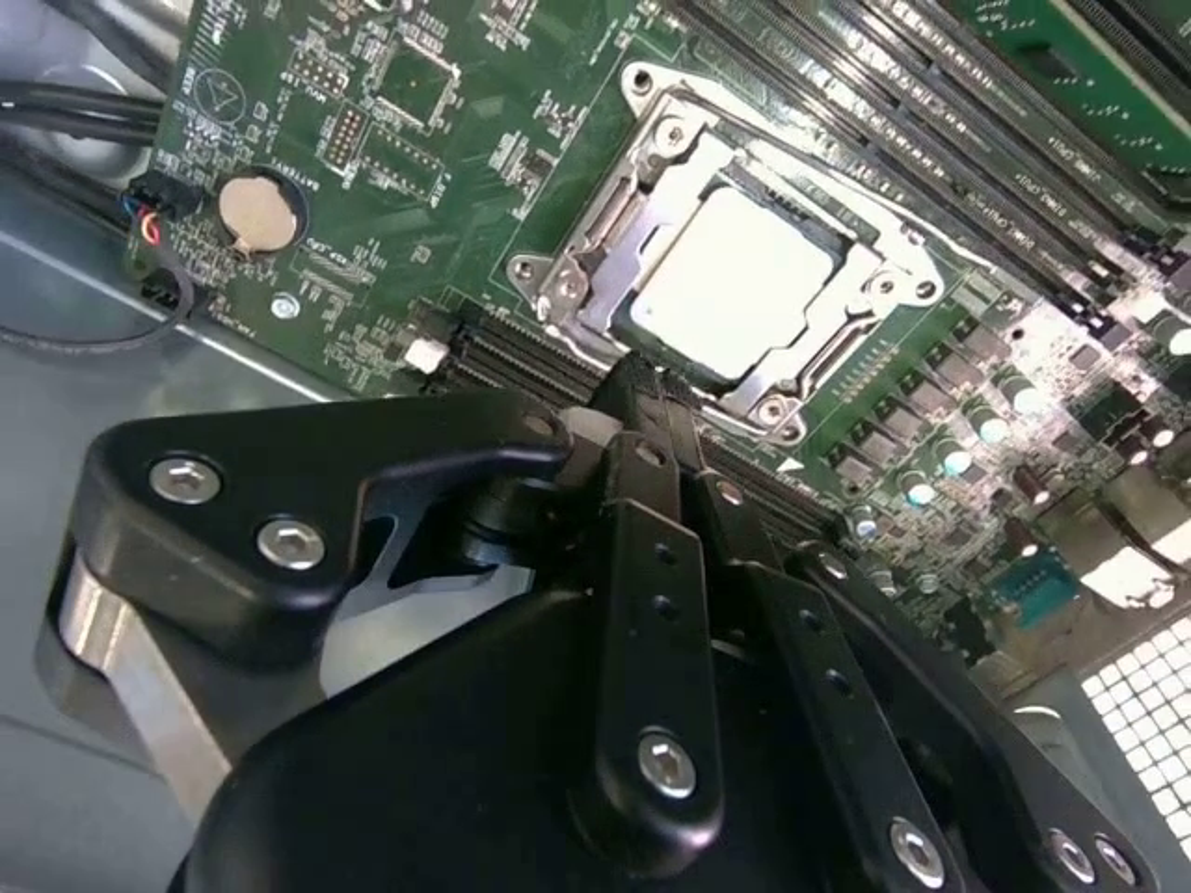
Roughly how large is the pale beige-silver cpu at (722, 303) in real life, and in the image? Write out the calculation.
Actual size ≈ 4.3 cm
Edge pixels: (688, 356), (780, 218)
Apparent size = √((780 - 688)² + (356 - 218)²) = 166 px
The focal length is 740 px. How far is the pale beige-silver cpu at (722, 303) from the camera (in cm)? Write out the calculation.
Depth = focal length · actual size / apparent size = 740 · 4.3 / 166 = 19.2 cm
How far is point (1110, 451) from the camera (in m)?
0.23
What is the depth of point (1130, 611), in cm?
22.6
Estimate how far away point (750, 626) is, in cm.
9.4
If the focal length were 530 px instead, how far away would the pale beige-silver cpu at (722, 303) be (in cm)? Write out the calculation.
Depth = focal length · actual size / apparent size = 530 · 4.3 / 166 = 13.7 cm
